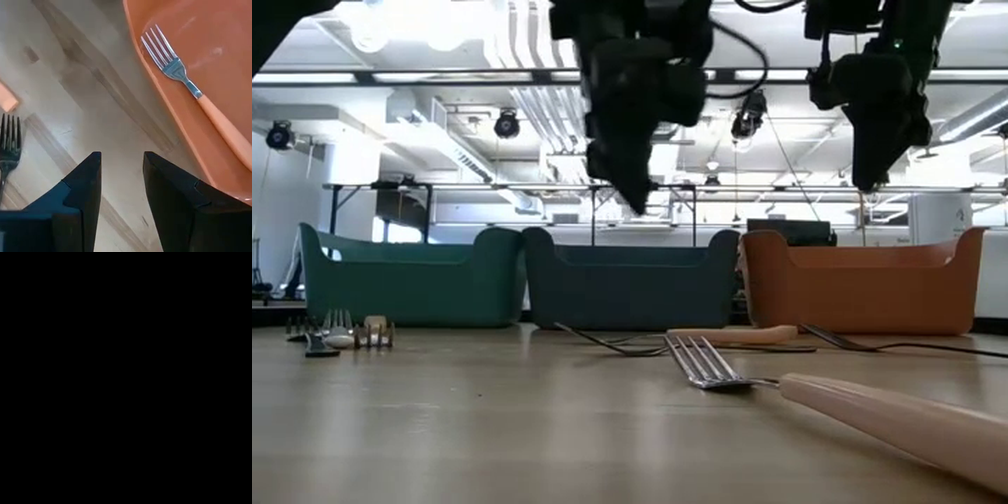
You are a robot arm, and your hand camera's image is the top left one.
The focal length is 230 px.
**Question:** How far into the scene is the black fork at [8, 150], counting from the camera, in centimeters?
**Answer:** 25.3 cm

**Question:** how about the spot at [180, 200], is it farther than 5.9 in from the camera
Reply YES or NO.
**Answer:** NO

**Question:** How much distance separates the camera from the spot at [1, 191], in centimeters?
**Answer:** 25.4 cm

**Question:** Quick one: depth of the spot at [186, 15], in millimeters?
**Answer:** 262 mm

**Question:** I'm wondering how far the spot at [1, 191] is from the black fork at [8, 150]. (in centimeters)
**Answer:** 4.9 cm

